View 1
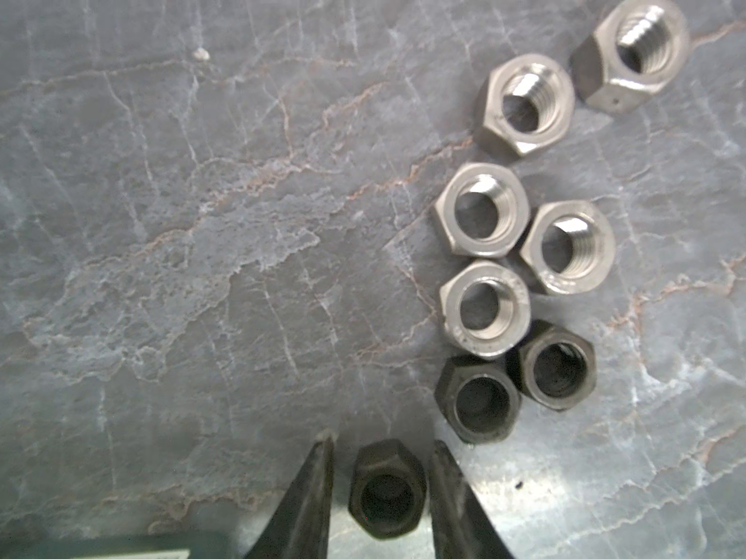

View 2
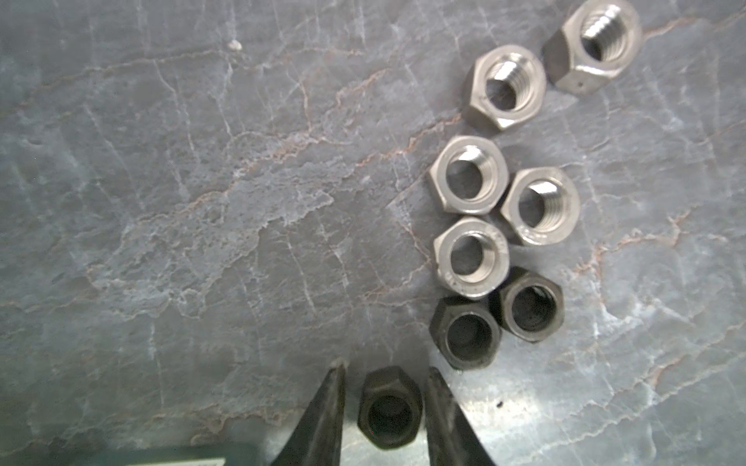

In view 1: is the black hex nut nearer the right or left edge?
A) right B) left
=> A
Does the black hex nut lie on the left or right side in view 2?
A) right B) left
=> A
